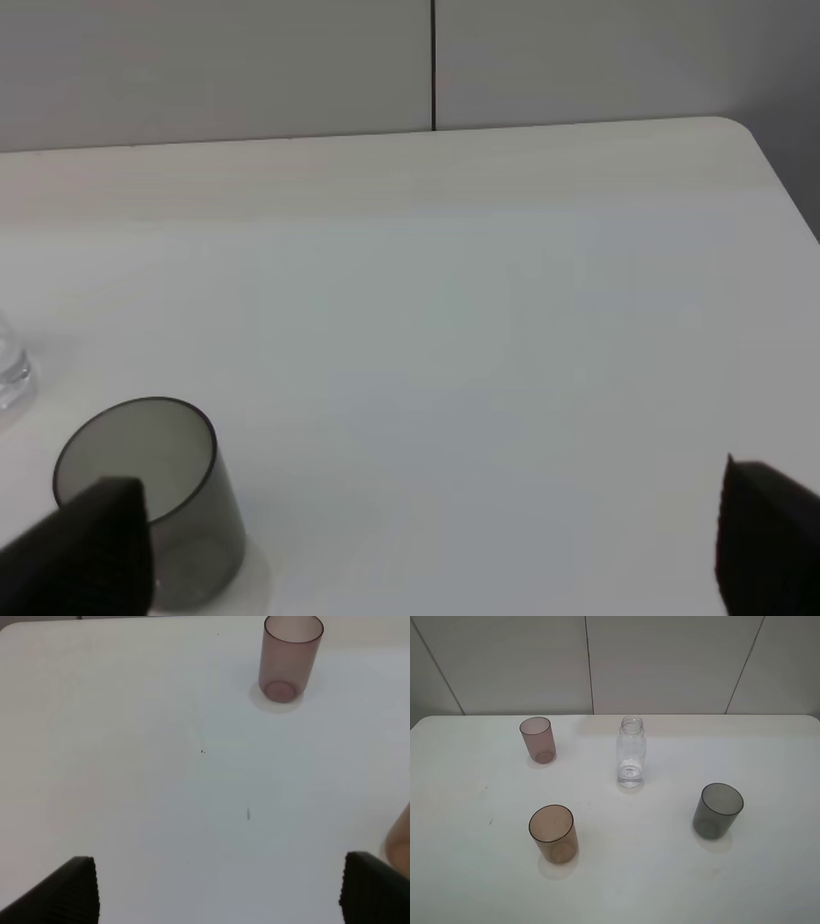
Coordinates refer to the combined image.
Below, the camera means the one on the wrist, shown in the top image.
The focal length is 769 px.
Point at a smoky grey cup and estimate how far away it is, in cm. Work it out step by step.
Position in the image: (159, 501)
Endpoints: (93, 417), (236, 573)
Size in the image = √((236 − 93)² + (573 − 417)²) = 212 px
Actual size ≈ 10.6 cm
Distance = focal length × actual size / size in the image = 769 × 10.6 / 212 = 38.4 cm
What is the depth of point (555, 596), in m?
0.386
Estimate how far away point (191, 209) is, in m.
0.630
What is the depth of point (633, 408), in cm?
46.6
